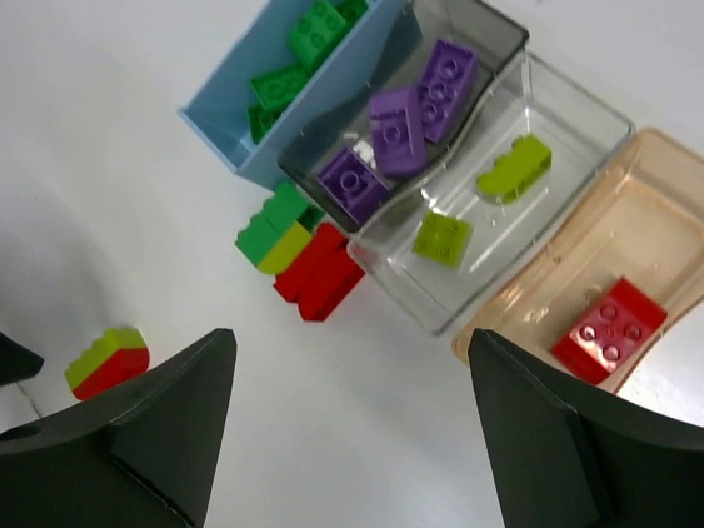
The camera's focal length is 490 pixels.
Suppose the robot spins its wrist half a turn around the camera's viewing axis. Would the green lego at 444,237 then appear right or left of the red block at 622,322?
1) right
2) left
1
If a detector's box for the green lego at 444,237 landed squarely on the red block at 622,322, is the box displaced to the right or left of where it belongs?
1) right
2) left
1
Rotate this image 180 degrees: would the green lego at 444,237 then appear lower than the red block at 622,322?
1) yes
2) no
1
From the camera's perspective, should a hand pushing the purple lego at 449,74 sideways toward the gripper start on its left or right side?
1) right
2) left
1
